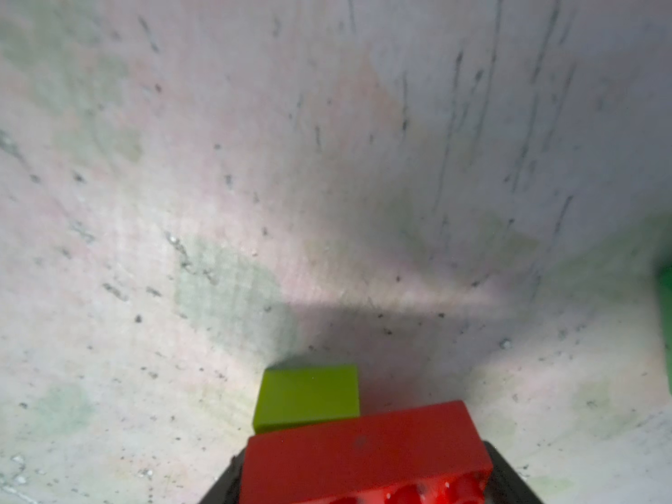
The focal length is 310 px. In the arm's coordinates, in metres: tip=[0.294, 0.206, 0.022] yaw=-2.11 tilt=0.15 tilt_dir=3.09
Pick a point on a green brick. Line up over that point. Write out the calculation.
Green brick: at (311, 395)
Spot straight below the gripper: (361, 455)
Error right in the image: about -0.014 m
Error up in the image: about 0.021 m
Image right, in the arm's axes = (cos(yaw), sin(yaw)) = (cos(-2.11), sin(-2.11)) = (-0.513, -0.858)
Image up, in the arm's axes = (-sin(yaw), cos(yaw)) = (0.858, -0.513)
Move = error right * image right + error up * image up = -0.014 * (-0.513, -0.858) + 0.021 * (0.858, -0.513) = (0.025, 0.001) m
Target = tip + move = (0.294, 0.206) + (0.025, 0.001) = (0.319, 0.207) m
Length of the move = sqrt(0.025^2 + 0.001^2) = 0.025 m
Already lined up (within 0.02 m)? 0.025 >= 0.02, so no
